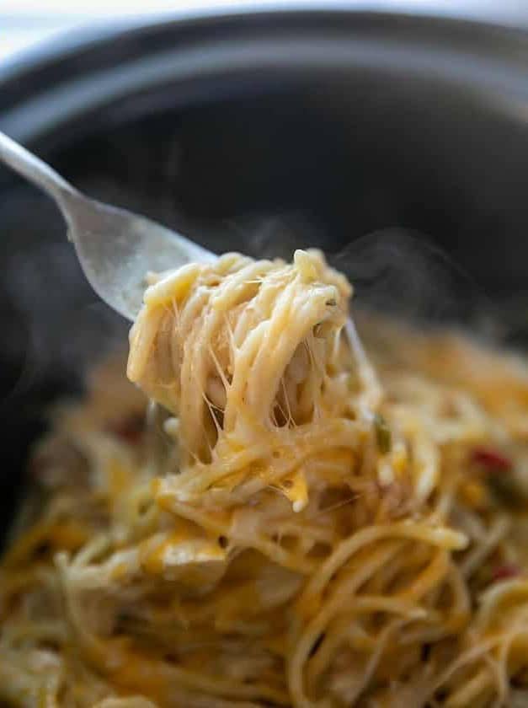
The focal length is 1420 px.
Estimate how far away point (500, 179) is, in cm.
40.6
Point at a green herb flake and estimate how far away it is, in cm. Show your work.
Pixel: (382, 434)
Edge pixels: (378, 413), (386, 453)
Size in the image = √((386 - 378)² + (453 - 413)²) = 41 px
Real size ≈ 1.0 cm
Depth = focal length · real size / size in the image = 1420 · 1.0 / 41 = 34.6 cm
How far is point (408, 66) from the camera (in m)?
0.404
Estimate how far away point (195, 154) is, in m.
0.408
